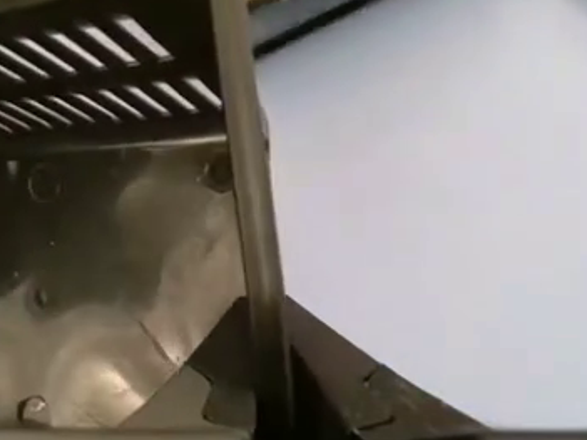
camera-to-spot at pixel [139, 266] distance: 15 cm
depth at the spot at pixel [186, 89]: 13 cm
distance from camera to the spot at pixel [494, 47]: 30 cm
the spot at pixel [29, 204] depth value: 16 cm
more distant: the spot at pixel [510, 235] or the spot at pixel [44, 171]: the spot at pixel [510, 235]
